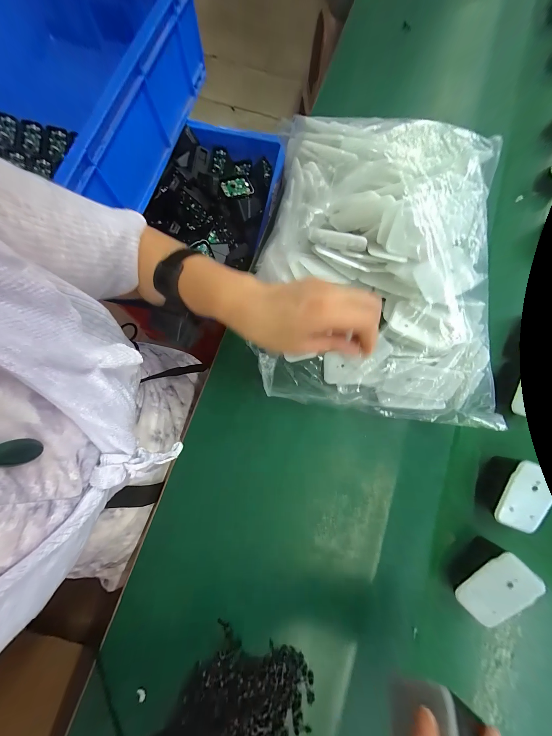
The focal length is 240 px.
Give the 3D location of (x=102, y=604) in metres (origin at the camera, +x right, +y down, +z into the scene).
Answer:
(-0.396, 0.539, 0.561)

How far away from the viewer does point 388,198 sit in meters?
0.227

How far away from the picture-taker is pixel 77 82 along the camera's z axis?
1.740 feet

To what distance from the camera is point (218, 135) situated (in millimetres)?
488

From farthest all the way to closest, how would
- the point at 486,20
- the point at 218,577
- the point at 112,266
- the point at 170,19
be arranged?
the point at 486,20
the point at 170,19
the point at 218,577
the point at 112,266

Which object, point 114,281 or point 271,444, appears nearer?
point 114,281

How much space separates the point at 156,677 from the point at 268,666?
12.0cm

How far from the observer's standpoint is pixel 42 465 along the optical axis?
6.75 inches

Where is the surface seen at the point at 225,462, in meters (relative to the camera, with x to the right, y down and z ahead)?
(-0.088, 0.165, 0.425)

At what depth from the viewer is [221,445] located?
432 millimetres

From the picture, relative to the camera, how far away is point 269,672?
0.784 feet

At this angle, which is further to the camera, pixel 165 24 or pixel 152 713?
pixel 165 24

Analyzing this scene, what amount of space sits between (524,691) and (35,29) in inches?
66.57

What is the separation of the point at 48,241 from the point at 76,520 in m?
0.207

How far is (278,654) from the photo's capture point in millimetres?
245

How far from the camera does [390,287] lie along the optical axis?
26.8 centimetres

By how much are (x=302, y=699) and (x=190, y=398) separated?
0.347m

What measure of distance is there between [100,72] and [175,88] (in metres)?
0.243

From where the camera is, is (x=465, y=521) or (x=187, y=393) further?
(x=187, y=393)

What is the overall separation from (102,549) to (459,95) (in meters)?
1.192

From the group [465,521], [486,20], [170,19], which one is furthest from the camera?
[486,20]

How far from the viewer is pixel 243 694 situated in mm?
234

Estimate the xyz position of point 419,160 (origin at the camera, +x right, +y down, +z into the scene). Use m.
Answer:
(0.142, -0.205, 0.231)
